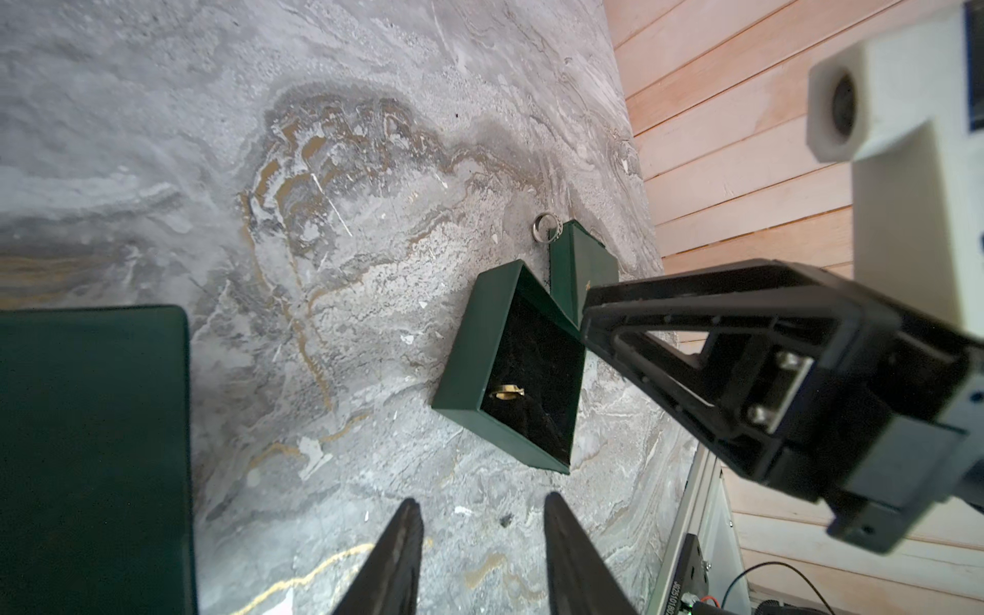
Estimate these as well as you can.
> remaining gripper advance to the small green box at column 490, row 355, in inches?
Approximately 2.9 in.
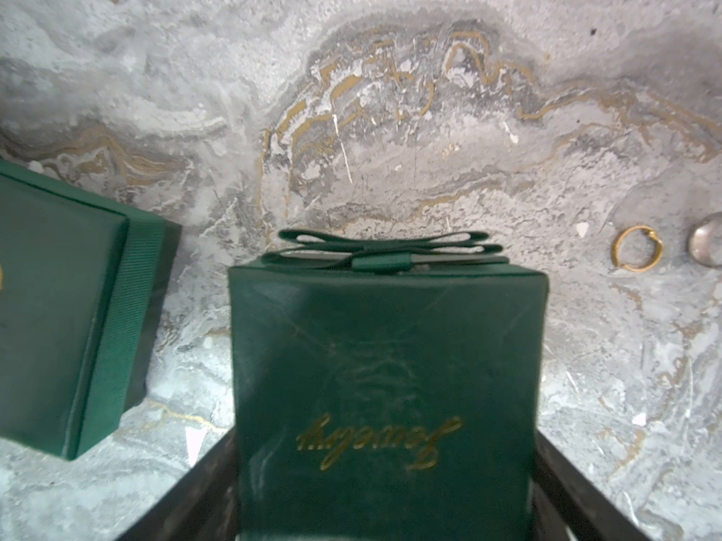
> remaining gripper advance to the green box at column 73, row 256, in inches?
Approximately 1.1 in.
